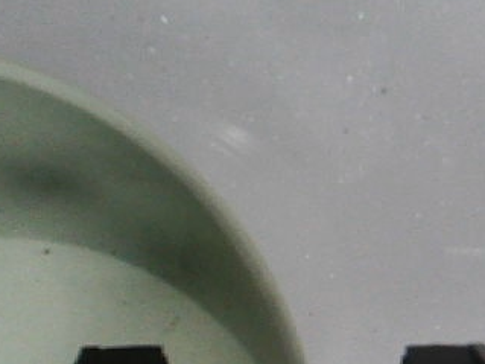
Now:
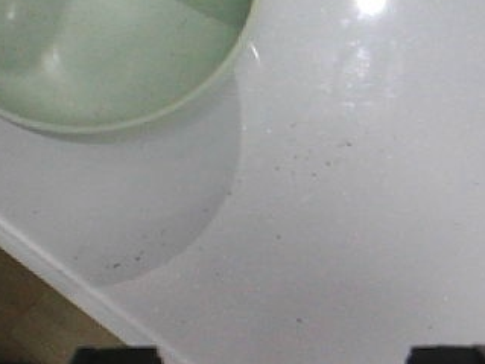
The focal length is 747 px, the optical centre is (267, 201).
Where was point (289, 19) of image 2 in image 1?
[380, 285]
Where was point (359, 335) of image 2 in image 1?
out of view
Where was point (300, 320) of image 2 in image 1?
out of view
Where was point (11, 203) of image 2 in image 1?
out of view
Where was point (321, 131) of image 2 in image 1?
out of view
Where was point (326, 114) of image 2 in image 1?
out of view
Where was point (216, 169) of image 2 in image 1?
out of view
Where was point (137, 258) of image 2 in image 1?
out of view
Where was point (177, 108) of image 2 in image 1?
out of view
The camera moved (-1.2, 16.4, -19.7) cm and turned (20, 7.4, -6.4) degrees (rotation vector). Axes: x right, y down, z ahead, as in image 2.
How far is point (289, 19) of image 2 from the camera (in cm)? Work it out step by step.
Match in image 1: (380, 285)
Lens distortion: small
Corrected for the turn = (380, 285) rotated by (-20, -7.4, 6.4) degrees = (262, 578)
Disparity in y = 578 - 19 = 559 px
Pixels from centre = 578 - 201 = 377 px
Depth = (focal length · move down - pixels from centre · move ahead) / disparity = (747 · 16.4 - 377 · (-19.7)) / 559 = (12250.8 - (-7426.9)) / 559 = 19677.7 / 559 = 35.2 cm
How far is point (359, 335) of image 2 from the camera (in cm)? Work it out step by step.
Match in image 1: out of view, so can't triangulate
Estimated depth ≈ 30.9 cm
